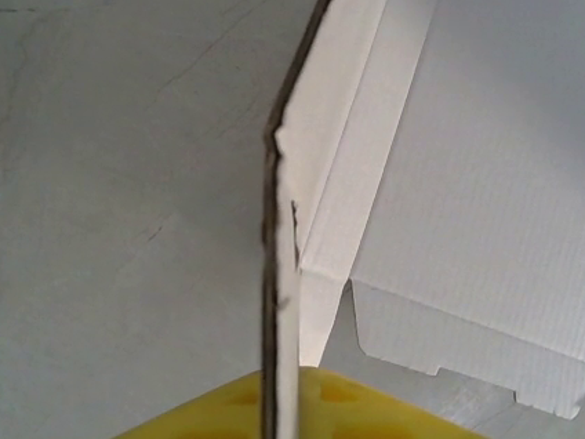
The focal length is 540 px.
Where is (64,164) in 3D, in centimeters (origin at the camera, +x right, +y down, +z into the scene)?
(-9.7, -2.3, 22.9)

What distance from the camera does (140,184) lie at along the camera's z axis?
0.233 m

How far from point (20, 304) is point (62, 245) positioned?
0.099ft

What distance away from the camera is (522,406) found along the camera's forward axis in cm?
25.4

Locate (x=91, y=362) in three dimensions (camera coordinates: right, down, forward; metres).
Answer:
(-0.085, 0.060, 0.230)

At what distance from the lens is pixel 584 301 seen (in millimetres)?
258

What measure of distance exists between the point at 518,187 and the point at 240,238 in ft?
0.431

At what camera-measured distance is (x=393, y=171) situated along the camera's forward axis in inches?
9.66

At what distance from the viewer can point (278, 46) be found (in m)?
0.240

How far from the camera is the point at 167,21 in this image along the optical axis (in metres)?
0.234

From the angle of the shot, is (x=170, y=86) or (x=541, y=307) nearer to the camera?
(x=170, y=86)

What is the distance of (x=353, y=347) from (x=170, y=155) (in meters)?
0.117

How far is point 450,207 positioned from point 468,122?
0.134ft

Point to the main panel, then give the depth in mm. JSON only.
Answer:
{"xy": [529, 167], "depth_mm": 254}

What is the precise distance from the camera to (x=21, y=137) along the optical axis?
0.226 m

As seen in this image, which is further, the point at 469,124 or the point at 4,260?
the point at 469,124

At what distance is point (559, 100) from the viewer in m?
0.257

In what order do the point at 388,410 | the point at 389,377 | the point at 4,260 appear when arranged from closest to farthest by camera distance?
the point at 388,410
the point at 4,260
the point at 389,377
